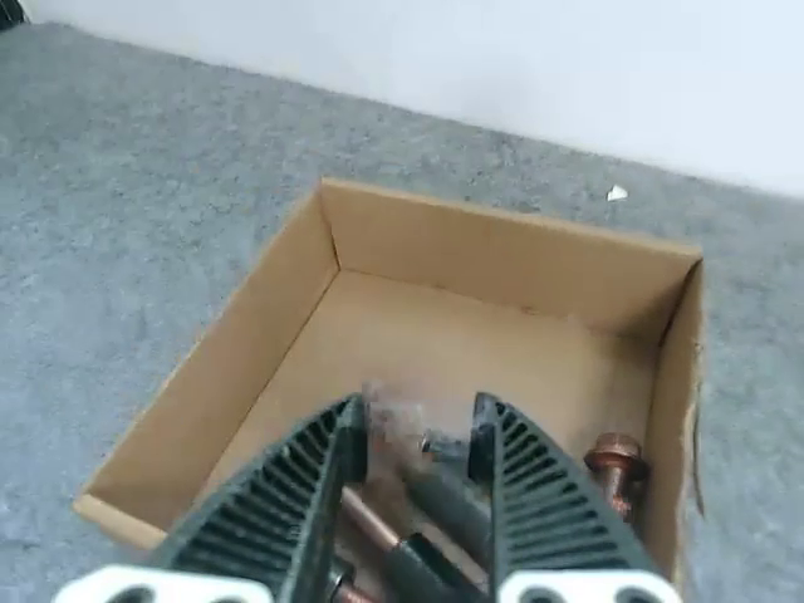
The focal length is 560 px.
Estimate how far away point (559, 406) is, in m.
0.217
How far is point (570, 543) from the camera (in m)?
0.082
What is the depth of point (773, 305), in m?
0.241
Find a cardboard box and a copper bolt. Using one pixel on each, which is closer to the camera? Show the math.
Cardboard box: at (447, 300), depth ~ 25.2 cm
Copper bolt: at (616, 464), depth ~ 18.6 cm
Comparison: 18.6 < 25.2
Closer: copper bolt
